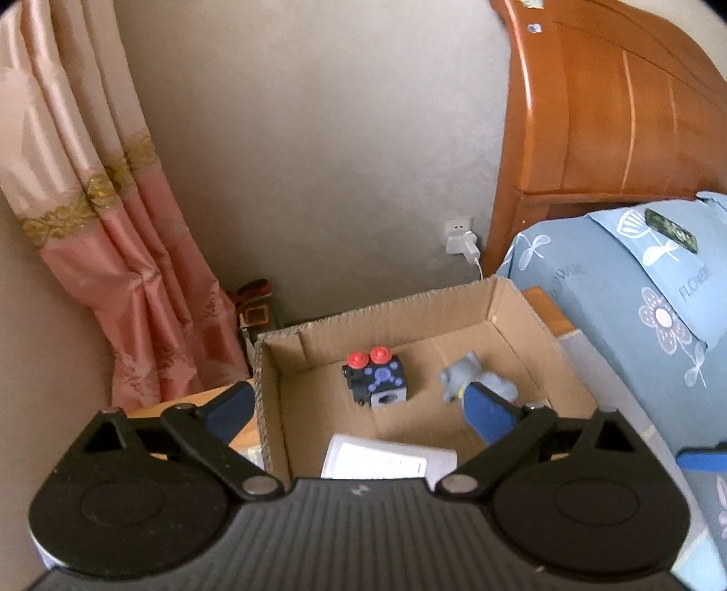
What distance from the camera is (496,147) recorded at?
75.4cm

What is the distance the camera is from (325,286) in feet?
3.128

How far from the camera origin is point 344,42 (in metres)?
0.527

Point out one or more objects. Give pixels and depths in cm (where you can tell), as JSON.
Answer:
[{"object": "black block", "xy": [376, 380], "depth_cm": 28.9}, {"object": "box", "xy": [273, 409]}]

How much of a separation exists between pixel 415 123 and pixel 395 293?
1.686 ft

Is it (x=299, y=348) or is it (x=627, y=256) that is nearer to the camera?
(x=299, y=348)

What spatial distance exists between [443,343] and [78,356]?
1.919ft

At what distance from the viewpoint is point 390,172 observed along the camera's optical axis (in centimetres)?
75.7

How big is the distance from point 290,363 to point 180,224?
0.384 meters

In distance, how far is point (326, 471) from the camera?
0.194 metres

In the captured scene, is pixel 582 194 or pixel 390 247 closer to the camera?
pixel 582 194

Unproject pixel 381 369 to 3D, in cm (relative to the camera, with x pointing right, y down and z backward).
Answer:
(2.0, 5.6, -29.7)

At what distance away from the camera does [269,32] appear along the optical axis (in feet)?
1.576

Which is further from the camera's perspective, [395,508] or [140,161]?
[140,161]

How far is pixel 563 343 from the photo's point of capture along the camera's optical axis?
0.346 m

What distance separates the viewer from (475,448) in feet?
0.862

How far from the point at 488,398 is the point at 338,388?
21.9 centimetres

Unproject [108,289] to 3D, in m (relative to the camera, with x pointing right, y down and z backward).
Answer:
(-0.401, -0.026, -0.433)
